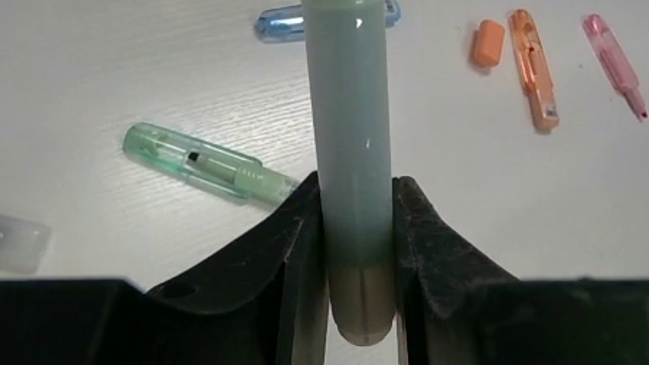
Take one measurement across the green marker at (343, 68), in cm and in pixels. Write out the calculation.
True span ≈ 1.3 cm
Edge pixels: (309, 72), (386, 65)
Apparent span = sqrt((386 - 309)^2 + (72 - 65)^2) = 77 px
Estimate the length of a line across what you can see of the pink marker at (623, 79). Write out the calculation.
True span ≈ 11.8 cm
Edge pixels: (588, 16), (645, 118)
Apparent span = sqrt((645 - 588)^2 + (118 - 16)^2) = 117 px
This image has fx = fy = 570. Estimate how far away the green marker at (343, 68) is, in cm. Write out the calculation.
Distance = focal length * true span / apparent span = 570 * 1.3 / 77 = 9.6 cm
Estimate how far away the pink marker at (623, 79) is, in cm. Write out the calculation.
Distance = focal length * true span / apparent span = 570 * 11.8 / 117 = 57.5 cm
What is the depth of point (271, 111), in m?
0.394
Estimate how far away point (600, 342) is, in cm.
3.2
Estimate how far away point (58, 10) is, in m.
0.356
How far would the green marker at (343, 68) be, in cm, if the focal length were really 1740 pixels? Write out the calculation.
Distance = focal length * true span / apparent span = 1740 * 1.3 / 77 = 29.4 cm
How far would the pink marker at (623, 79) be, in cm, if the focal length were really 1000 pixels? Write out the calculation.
Distance = focal length * true span / apparent span = 1000 * 11.8 / 117 = 100.9 cm
